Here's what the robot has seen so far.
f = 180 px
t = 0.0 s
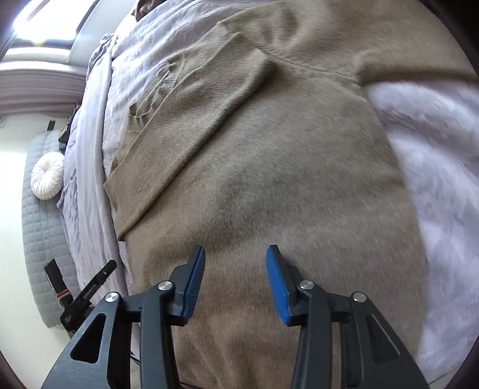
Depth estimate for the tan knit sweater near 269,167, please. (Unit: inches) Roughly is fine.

Depth: 5 inches.

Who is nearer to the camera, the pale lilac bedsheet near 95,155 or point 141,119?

Point 141,119 is nearer the lens.

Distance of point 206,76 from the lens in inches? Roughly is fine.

Somewhere near 7 inches.

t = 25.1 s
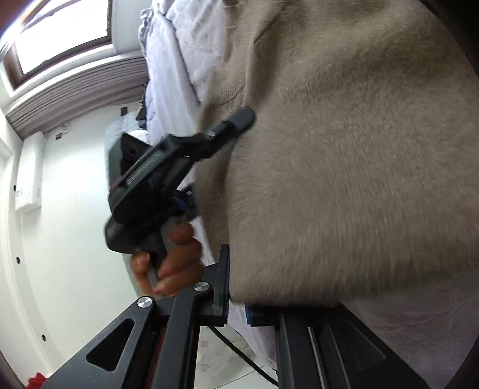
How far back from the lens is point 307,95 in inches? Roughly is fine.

Somewhere near 4 inches.

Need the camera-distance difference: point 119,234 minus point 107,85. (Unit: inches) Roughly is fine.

That's about -43 inches.

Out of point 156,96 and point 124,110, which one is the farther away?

I think point 124,110.

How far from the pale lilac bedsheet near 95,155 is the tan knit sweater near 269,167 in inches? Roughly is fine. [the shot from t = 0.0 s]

It comes to 19 inches.

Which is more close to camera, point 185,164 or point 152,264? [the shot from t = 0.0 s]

Point 185,164 is nearer.

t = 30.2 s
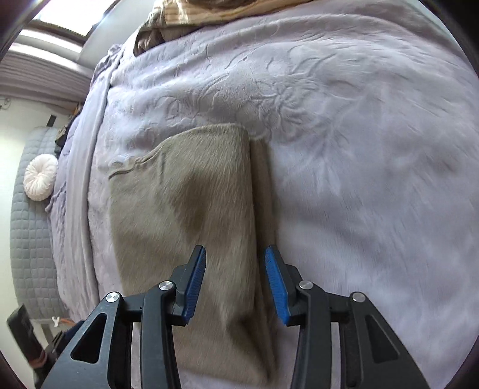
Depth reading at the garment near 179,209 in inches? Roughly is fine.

It's about 7 inches away.

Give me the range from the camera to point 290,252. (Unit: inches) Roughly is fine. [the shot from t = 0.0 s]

Close to 5 inches.

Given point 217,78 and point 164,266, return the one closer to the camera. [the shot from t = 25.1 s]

Should be point 164,266.

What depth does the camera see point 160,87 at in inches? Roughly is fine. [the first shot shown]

Close to 9 inches.

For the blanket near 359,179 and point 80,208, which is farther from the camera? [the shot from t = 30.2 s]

That's point 80,208.

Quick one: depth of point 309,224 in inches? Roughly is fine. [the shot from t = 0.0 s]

Its depth is about 5 inches.

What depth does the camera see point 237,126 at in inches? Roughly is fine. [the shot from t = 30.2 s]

Roughly 6 inches from the viewpoint.

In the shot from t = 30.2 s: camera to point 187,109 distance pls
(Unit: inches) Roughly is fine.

8 inches, roughly.

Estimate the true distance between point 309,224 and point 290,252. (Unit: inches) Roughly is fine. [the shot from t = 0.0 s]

approx 1 inch

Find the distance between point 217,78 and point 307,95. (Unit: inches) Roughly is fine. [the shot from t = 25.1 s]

Roughly 6 inches in a straight line.

